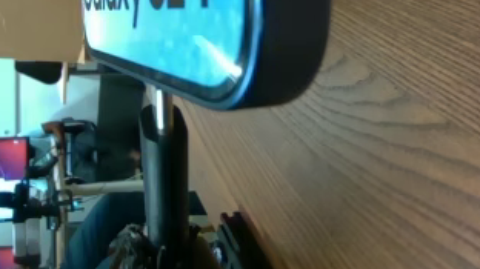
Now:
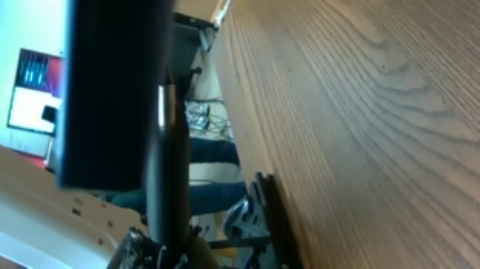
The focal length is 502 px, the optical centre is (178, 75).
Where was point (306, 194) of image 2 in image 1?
[278, 224]
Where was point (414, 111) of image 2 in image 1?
[366, 105]
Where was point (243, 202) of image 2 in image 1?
[216, 249]
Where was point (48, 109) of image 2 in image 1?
[3, 195]
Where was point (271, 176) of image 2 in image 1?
[237, 212]
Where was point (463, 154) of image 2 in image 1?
[434, 141]
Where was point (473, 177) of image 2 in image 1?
[452, 165]
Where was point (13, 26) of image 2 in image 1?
out of view
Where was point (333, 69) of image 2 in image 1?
hidden
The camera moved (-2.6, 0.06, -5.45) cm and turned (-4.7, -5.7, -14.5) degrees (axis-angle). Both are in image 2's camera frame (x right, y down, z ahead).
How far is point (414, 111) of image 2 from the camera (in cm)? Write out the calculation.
Same point in image 1: (366, 105)
Lens distortion: small
With the camera's turn undone = (366, 105) rotated by (4.7, 5.7, 14.5) degrees = (415, 119)
Parallax in y = 119 - 111 = 8 px, too small to triangulate
Depth by eye ~ 35.3 cm
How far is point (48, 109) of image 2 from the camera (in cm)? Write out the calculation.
Same point in image 1: (3, 195)
Lens distortion: small
With the camera's turn undone = (3, 195) rotated by (4.7, 5.7, 14.5) degrees = (41, 110)
Parallax in x = 41 - 48 = -7 px, too small to triangulate
Depth by eye ~ 232.9 cm
